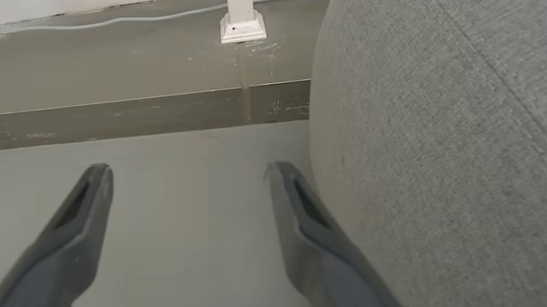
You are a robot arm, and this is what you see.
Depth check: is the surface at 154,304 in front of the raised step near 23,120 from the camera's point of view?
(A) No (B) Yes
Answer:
B
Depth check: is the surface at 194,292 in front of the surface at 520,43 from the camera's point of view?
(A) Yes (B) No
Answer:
B
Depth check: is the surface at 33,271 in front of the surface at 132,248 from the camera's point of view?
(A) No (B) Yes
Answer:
B
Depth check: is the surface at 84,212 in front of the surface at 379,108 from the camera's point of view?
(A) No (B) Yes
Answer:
B
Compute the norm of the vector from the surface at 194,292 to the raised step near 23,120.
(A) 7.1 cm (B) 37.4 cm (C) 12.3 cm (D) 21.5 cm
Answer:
B
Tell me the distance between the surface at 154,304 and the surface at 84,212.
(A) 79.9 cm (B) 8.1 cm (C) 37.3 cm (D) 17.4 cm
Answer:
C
